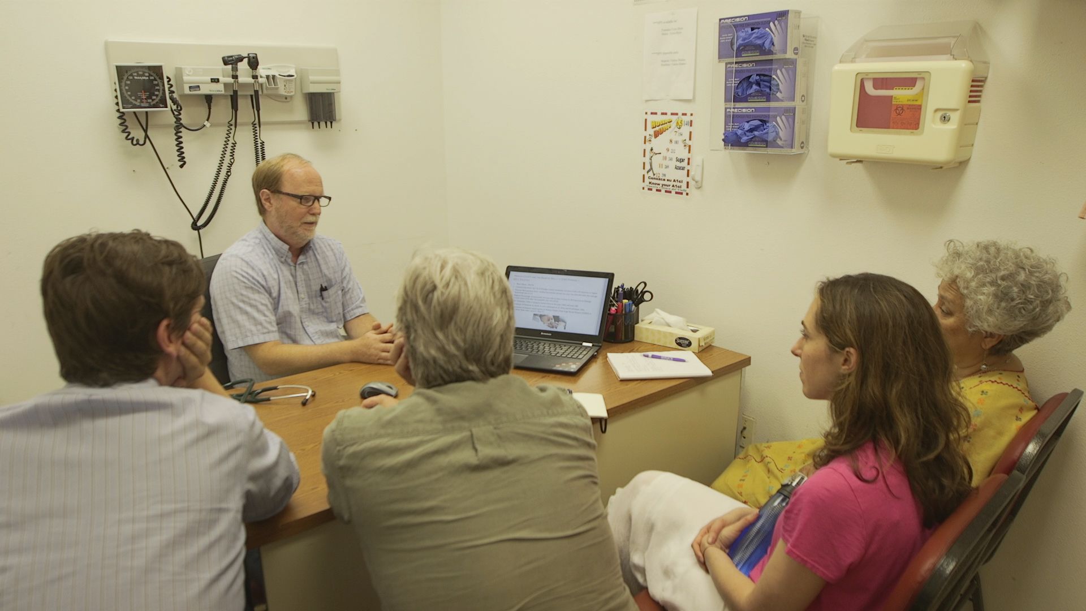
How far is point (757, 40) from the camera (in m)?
2.168
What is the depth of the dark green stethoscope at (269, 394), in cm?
197.9
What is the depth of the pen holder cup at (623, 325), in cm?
250.6
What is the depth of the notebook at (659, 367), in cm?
226.2
